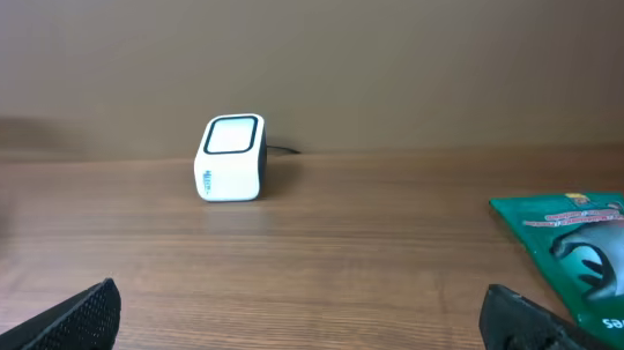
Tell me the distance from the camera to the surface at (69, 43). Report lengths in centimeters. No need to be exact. I'd say 59 cm.
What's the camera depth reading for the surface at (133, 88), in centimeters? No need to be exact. Roughly 62 cm.
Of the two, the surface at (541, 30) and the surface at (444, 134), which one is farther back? The surface at (444, 134), I'd say.
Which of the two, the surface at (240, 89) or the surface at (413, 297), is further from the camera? The surface at (240, 89), it's more distant.
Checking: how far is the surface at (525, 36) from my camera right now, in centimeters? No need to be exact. Roughly 53 cm.
